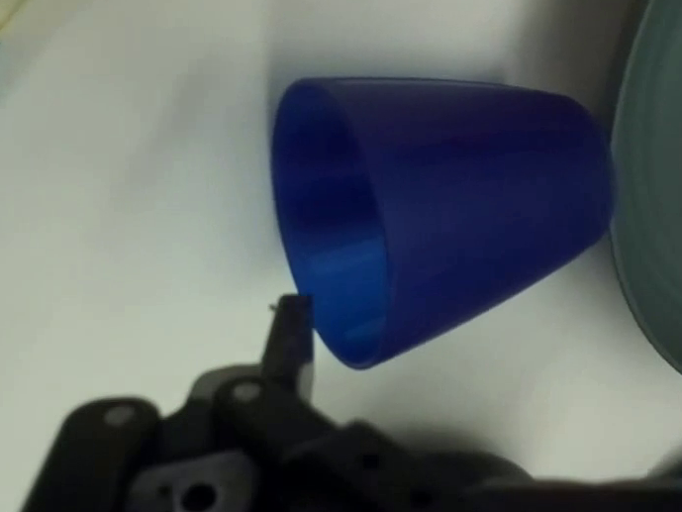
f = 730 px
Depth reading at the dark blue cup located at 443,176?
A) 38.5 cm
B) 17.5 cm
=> B
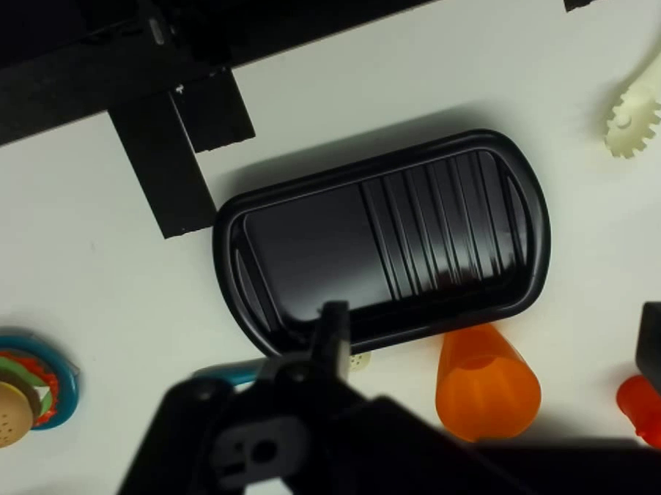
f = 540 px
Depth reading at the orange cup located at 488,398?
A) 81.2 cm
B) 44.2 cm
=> B
